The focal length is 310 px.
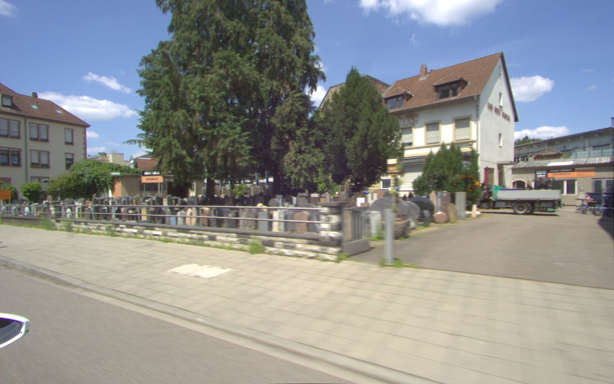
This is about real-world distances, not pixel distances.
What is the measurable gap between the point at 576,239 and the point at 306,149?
12650 mm

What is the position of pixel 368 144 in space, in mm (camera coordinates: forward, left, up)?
(16884, -3309, 2746)

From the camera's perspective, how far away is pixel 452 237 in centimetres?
884

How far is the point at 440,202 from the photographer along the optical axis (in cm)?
1421

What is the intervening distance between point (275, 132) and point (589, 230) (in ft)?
45.0

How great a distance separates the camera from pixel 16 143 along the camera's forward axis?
128 feet

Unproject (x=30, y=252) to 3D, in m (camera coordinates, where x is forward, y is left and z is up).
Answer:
(8.01, 7.07, -1.35)

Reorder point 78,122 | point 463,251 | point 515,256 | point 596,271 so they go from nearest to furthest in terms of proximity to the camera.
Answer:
point 596,271 → point 515,256 → point 463,251 → point 78,122

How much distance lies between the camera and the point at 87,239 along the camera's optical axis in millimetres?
9934

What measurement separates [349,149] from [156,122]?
9.95 m

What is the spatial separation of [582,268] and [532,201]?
44.0 feet

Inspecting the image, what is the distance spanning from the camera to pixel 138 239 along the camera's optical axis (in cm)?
945

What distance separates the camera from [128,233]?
33.7 feet

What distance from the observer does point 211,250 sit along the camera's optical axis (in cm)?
777

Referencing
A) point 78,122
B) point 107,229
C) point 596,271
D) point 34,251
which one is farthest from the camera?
point 78,122

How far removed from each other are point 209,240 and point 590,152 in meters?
39.0

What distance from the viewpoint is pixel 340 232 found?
21.1 feet

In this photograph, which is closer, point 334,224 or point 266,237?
point 334,224

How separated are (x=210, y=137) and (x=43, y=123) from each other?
4281cm

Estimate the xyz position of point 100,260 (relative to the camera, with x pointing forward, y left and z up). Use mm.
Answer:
(7012, 4618, -1354)

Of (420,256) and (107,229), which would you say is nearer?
(420,256)

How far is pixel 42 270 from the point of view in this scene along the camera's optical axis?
6350mm
